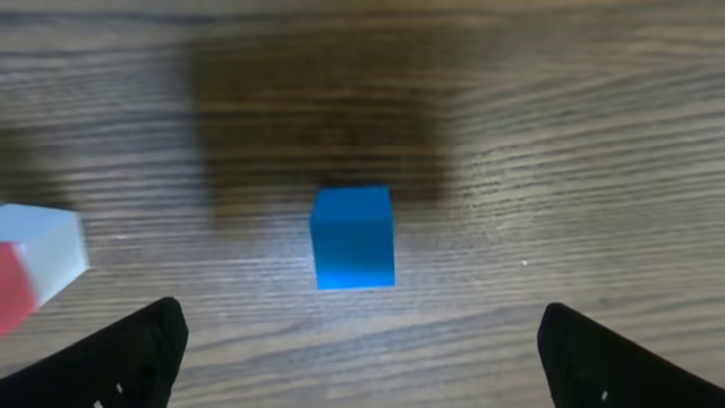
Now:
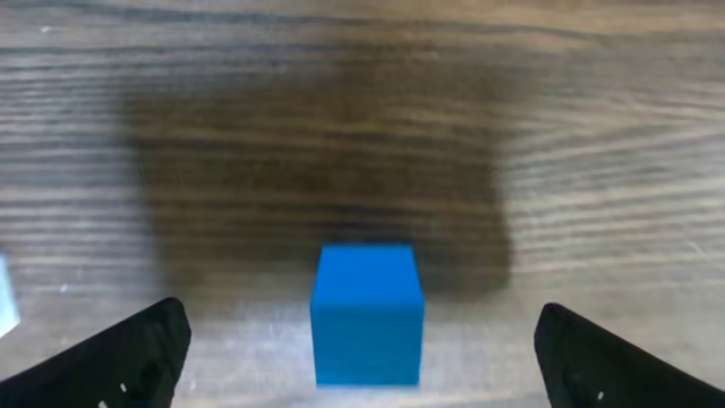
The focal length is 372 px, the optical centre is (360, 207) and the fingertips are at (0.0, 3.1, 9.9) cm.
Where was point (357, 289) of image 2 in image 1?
[344, 212]
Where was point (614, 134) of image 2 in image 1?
[533, 86]
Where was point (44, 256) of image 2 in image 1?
[107, 211]
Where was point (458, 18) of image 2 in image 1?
[407, 7]
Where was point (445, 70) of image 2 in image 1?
[401, 46]
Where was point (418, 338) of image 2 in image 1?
[390, 245]
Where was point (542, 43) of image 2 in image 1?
[469, 20]
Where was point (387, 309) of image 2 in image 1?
[366, 223]
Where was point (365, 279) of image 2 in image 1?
[350, 206]
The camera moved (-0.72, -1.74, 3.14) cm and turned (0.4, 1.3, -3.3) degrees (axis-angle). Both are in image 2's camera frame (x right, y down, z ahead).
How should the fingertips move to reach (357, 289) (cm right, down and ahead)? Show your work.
Same point in image 1: (344, 212)
Lens distortion: small
Without the rotation = (344, 212) rotated by (-0.4, -1.3, 3.3) degrees = (335, 213)
Parallax in y = 213 - 289 = -76 px
Pixels from centre = 213 - 207 = 6 px
Depth = (focal length * move down - pixels from centre * move ahead) / parallax = (372 * (-1.74) - 6 * 3.14) / (-76) = (-647.28 - 18.84) / (-76) = -666.12 / (-76) = 8.8 cm
Right of the camera = (x - centre x) * depth / focal length = (357 - 360) * 8.8 / 372 = -0.1 cm
Down from the camera = (y - centre y) * depth / focal length = (289 - 207) * 8.8 / 372 = 1.9 cm
From the fingertips = (right, down, depth) - fingertips = (-0.1, 1.9, 8.8) - (0.0, 3.1, 9.9) = (-0.1, -1.2, -1.1) cm
Between the fingers? maybe
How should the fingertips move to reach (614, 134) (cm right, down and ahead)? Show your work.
Same point in image 1: (533, 86)
Lens distortion: small
Without the rotation = (533, 86) rotated by (-0.4, -1.3, 3.3) degrees = (529, 100)
Parallax in x = 529 - 614 = -85 px
Pixels from centre = 529 - 360 = 169 px
Depth = (focal length * move right - pixels from centre * move ahead) / parallax = (372 * (-0.72) - 169 * 3.14) / (-85) = (-267.84 - 530.66) / (-85) = -798.5 / (-85) = 9.4 cm
Right of the camera = (x - centre x) * depth / focal length = (614 - 360) * 9.4 / 372 = 6.4 cm
Down from the camera = (y - centre y) * depth / focal length = (134 - 207) * 9.4 / 372 = -1.8 cm
From the fingertips = (right, down, depth) - fingertips = (6.4, -1.8, 9.4) - (0.0, 3.1, 9.9) = (6.4, -4.9, -0.5) cm
Between the fingers? no
